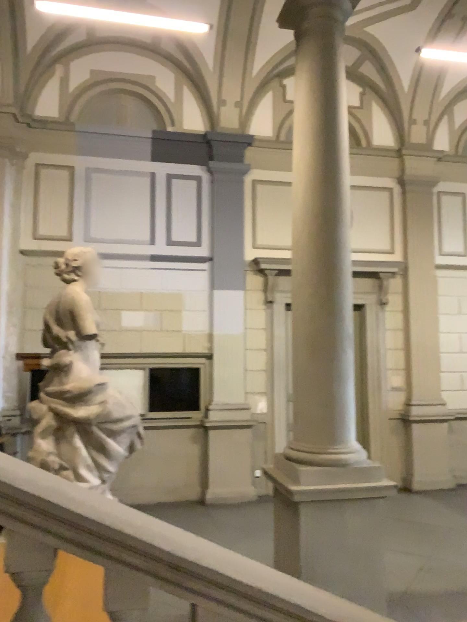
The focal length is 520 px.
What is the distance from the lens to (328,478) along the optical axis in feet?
13.5

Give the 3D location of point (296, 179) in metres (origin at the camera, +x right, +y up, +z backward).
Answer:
(0.55, 1.14, -4.60)

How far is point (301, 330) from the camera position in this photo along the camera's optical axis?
4.45 m

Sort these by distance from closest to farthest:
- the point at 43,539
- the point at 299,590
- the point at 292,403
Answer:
the point at 43,539 < the point at 299,590 < the point at 292,403

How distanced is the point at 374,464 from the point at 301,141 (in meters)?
2.84

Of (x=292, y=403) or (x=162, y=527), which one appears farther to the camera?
(x=292, y=403)

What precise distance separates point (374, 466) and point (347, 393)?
62 centimetres

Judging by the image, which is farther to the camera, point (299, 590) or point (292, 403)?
point (292, 403)

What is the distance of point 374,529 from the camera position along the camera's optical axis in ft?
13.7

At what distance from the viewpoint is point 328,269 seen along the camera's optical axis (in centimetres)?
443

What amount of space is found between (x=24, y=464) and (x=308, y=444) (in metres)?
3.15

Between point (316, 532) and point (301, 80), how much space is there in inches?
152

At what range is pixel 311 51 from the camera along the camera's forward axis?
4.62 m

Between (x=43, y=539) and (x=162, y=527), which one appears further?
(x=162, y=527)

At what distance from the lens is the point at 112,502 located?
1637 mm

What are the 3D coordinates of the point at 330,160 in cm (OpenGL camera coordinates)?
(84, 131, -457)

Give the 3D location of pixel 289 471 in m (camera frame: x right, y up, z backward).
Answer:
(0.44, -1.30, -4.18)

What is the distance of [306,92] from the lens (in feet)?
15.2

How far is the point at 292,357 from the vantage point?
4469mm

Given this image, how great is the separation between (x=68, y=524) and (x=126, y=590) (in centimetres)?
30

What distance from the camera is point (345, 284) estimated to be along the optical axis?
448cm

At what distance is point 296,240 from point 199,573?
3.37 m

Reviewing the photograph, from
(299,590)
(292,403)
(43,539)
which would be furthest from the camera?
(292,403)
